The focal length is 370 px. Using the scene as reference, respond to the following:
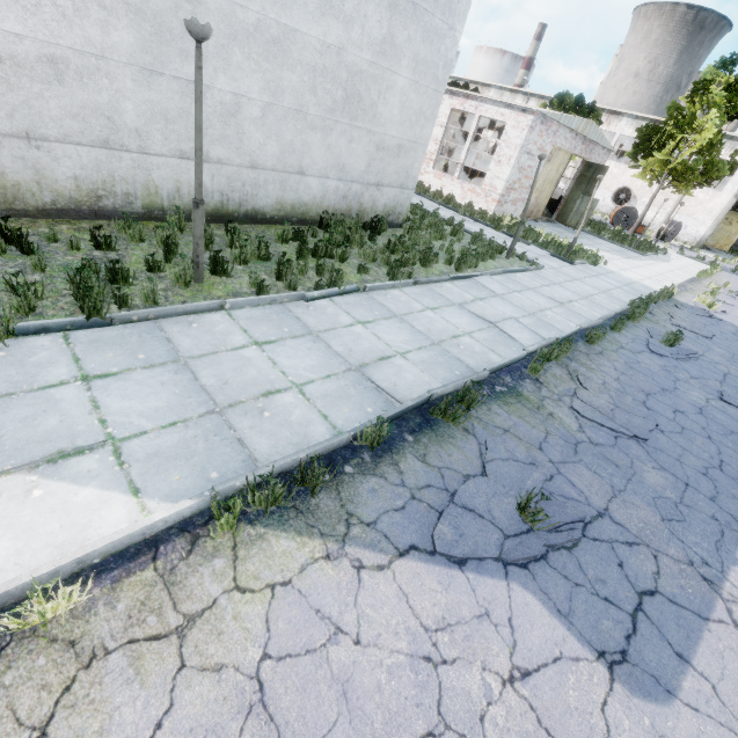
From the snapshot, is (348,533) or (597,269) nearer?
(348,533)

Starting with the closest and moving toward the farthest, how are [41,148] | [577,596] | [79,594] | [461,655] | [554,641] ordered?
1. [79,594]
2. [461,655]
3. [554,641]
4. [577,596]
5. [41,148]

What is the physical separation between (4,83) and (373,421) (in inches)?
291

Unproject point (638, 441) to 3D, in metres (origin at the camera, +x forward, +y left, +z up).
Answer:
(5.78, -4.20, -1.14)

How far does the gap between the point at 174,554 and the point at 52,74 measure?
7499 millimetres

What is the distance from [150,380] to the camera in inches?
164

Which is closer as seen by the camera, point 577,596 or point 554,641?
point 554,641

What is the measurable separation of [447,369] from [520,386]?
1303mm

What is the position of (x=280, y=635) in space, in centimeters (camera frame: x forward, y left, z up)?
(256, 61, -185)

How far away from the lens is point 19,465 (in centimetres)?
301

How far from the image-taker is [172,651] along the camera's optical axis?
7.70 ft

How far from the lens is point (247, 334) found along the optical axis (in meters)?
5.39

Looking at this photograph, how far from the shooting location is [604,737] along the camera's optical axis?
2.58 meters

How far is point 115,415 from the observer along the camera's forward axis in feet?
12.0

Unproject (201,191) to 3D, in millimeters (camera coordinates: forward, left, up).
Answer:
(5441, 2467, 2602)

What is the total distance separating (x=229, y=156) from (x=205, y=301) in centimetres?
447

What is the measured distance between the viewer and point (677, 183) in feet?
88.2

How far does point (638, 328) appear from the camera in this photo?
35.2ft

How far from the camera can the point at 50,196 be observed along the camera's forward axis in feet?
21.5

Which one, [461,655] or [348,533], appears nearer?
[461,655]

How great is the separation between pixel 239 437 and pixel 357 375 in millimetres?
1942

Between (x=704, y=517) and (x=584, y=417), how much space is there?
71.1 inches

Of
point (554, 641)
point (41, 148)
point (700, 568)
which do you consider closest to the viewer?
point (554, 641)
